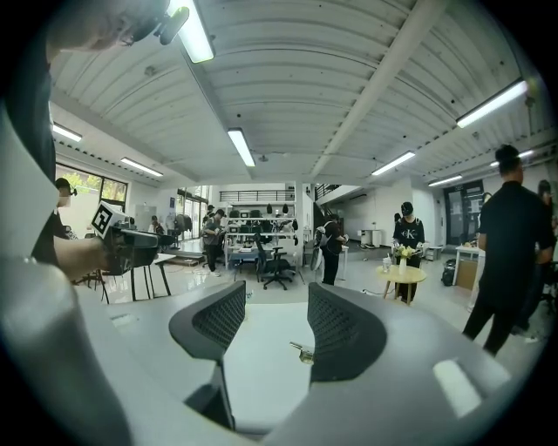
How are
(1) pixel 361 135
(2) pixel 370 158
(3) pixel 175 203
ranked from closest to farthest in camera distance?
(1) pixel 361 135
(2) pixel 370 158
(3) pixel 175 203

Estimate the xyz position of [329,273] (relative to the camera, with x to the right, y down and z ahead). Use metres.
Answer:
(0.979, 1.009, 2.243)

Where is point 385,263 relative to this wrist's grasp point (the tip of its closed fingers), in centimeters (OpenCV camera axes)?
(125.4, 46.0, 110.1)

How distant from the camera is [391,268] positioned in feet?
3.95

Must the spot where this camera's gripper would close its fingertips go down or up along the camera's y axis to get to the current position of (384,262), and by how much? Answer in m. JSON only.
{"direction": "down", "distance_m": 0.451}

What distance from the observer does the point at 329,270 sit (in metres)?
2.23

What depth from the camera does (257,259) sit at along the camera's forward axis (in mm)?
2782

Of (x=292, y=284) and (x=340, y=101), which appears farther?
(x=292, y=284)

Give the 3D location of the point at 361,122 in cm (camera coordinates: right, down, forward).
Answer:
(137.8, -155.2, 163.7)

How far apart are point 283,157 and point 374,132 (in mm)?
2001

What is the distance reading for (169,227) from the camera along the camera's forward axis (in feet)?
15.11

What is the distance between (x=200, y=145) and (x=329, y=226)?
2968mm

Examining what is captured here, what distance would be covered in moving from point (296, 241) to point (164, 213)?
515.1 centimetres

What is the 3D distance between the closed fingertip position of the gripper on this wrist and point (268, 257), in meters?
3.12

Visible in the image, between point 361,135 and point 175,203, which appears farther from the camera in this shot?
point 175,203

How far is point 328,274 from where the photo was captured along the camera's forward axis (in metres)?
2.26

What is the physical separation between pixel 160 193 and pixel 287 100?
5.51 meters

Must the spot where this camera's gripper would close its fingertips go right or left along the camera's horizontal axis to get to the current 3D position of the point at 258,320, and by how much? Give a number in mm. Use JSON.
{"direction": "left", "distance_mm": 81}

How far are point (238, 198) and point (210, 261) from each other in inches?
90.37

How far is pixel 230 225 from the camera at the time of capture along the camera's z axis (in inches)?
144.67

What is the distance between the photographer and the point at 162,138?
181.0cm

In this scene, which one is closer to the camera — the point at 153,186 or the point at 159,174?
the point at 159,174

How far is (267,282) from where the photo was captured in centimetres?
243.8

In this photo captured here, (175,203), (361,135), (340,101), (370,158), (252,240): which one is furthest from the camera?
(175,203)

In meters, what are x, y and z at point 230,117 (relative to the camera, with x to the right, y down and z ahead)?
(-0.687, -1.538, 1.662)

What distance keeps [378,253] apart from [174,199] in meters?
8.36

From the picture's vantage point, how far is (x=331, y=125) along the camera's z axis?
185.2cm
